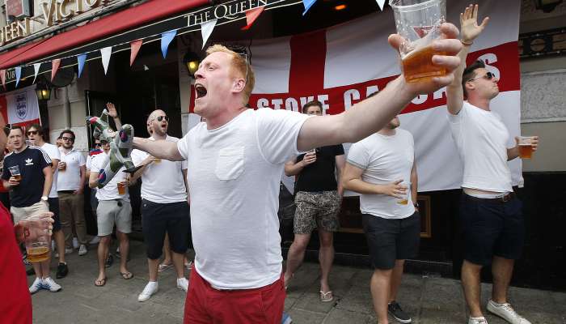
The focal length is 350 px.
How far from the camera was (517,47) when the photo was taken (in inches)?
126

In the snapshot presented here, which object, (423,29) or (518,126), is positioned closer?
(423,29)

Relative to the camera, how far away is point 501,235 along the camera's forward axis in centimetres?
288

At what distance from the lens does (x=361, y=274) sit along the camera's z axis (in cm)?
425

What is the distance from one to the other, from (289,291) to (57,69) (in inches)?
187

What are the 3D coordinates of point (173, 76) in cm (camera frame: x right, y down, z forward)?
(-218, -170, 693)

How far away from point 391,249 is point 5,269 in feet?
8.20

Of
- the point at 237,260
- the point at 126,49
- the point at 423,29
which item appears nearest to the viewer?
the point at 423,29

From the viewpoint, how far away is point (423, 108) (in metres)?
3.66

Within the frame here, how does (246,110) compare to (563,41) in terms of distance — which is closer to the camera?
(246,110)

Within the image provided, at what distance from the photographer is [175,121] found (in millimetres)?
7105

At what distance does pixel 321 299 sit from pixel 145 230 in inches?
82.1

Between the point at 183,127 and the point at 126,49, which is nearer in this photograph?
the point at 126,49

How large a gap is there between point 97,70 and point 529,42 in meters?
7.28

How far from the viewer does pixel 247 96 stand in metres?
1.82

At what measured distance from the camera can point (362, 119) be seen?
1155 mm

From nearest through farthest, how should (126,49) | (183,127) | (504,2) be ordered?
(504,2) → (126,49) → (183,127)

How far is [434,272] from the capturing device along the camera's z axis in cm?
407

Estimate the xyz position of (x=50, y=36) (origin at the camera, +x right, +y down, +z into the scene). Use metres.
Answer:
(-4.93, -2.65, 7.40)

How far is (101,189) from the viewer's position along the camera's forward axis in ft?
15.4

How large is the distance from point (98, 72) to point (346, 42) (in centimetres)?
551

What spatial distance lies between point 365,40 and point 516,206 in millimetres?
2254

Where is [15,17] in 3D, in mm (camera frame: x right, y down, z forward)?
(-6586, -3557, 8594)
